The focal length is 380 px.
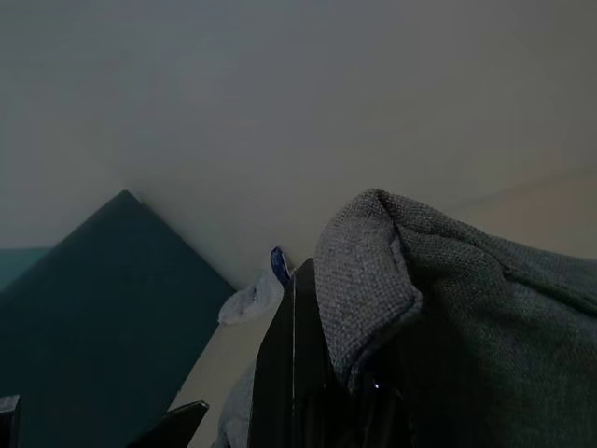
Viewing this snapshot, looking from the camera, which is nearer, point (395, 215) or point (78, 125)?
point (395, 215)

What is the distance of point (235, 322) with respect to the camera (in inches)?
44.10

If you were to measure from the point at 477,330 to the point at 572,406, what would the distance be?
1.19 inches

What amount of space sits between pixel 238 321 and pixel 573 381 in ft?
3.546

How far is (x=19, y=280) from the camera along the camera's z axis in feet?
2.893

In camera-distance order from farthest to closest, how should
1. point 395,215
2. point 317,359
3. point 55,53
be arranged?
1. point 55,53
2. point 395,215
3. point 317,359

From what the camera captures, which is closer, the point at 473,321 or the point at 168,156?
the point at 473,321

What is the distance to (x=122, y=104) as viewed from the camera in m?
0.884

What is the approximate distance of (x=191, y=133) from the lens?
2.838ft

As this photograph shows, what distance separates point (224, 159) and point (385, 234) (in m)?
0.831

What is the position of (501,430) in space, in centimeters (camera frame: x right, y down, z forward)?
(4.8, 4.9, 8.8)

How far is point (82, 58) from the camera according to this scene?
0.856 meters

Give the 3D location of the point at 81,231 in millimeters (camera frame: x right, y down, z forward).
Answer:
(-581, 30, 1009)

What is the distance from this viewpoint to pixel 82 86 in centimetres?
89.3

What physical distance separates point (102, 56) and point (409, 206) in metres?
0.955

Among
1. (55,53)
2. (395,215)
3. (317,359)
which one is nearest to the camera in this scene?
(317,359)

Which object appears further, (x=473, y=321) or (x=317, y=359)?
(x=473, y=321)

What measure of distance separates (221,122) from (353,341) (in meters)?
0.816

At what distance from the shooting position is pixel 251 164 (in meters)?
0.856

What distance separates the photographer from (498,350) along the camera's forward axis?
0.089m

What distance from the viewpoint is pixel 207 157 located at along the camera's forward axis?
2.903 ft

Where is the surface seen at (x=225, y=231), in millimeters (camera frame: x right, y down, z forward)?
(-195, 29, 1005)

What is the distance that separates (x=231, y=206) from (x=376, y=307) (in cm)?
89.9
